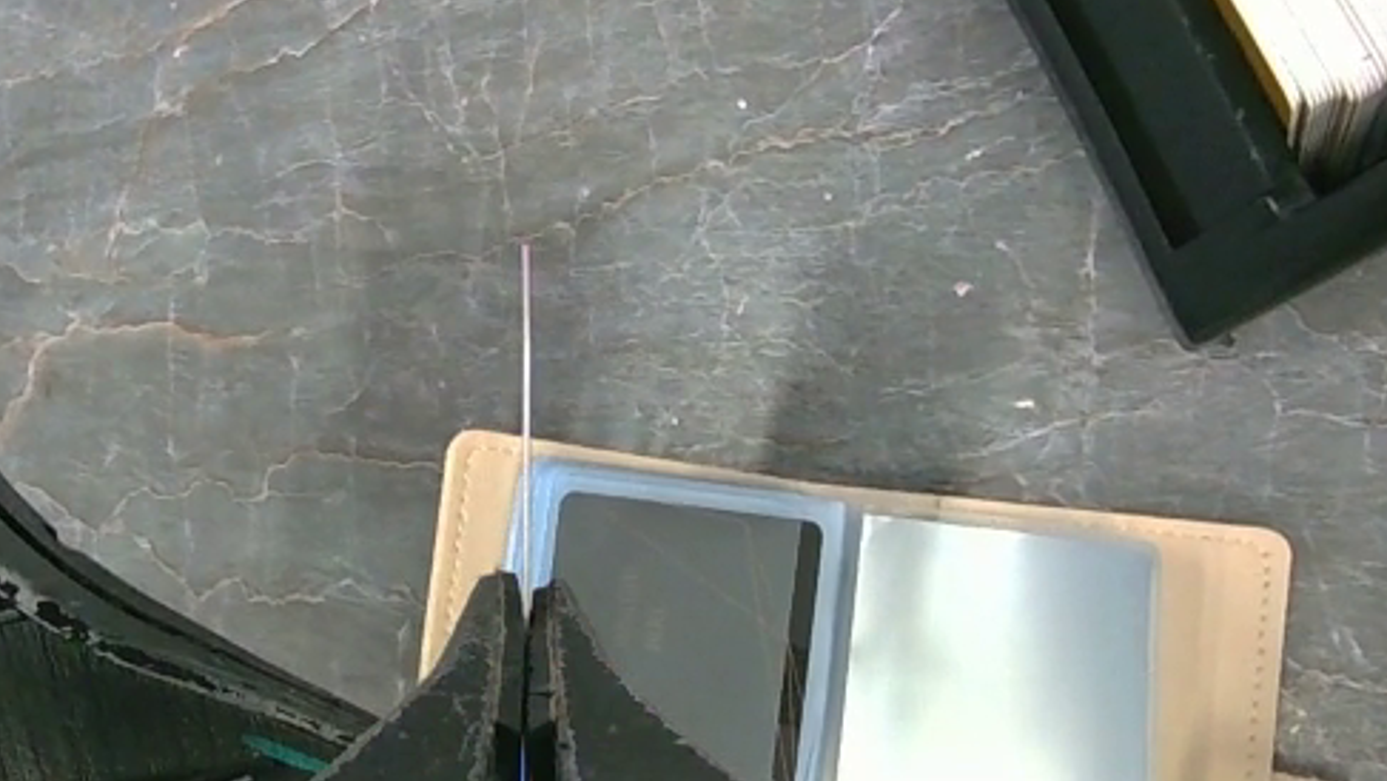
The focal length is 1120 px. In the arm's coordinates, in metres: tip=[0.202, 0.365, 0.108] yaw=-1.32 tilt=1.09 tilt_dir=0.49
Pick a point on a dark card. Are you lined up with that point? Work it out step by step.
Dark card: pixel (676, 631)
Going straight down, the gripper lands at: (711, 621)
Gap right in the image ≈ -0.008 m
Gap up in the image ≈ -0.002 m
Image right, in the arm's axes = (cos(yaw), sin(yaw)) = (cos(-1.32), sin(-1.32)) = (0.248, -0.969)
Image up, in the arm's axes = (-sin(yaw), cos(yaw)) = (0.969, 0.248)
Move = gap right * image right + gap up * image up = -0.008 * (0.248, -0.969) + (-0.002) * (0.969, 0.248) = (-0.004, 0.007) m
New position = tip + move = (0.202, 0.365) + (-0.004, 0.007) = (0.198, 0.372) m
Distance to move = sqrt((-0.004)^2 + 0.007^2) = 0.008 m
Lined up (within 0.02 m)? 0.008 < 0.02, so yes
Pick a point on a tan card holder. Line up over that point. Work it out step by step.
Tan card holder: pixel (1271, 674)
Going straight down, the gripper lands at: (711, 621)
Gap right in the image ≈ 0.098 m
Gap up in the image ≈ -0.011 m
Image right, in the arm's axes = (cos(yaw), sin(yaw)) = (cos(-1.32), sin(-1.32)) = (0.248, -0.969)
Image up, in the arm's axes = (-sin(yaw), cos(yaw)) = (0.969, 0.248)
Move = gap right * image right + gap up * image up = 0.098 * (0.248, -0.969) + (-0.011) * (0.969, 0.248) = (0.014, -0.098) m
New position = tip + move = (0.202, 0.365) + (0.014, -0.098) = (0.216, 0.267) m
Distance to move = sqrt(0.014^2 + (-0.098)^2) = 0.099 m
Lined up to begin with (within 0.02 m)? 0.099 >= 0.02, so no
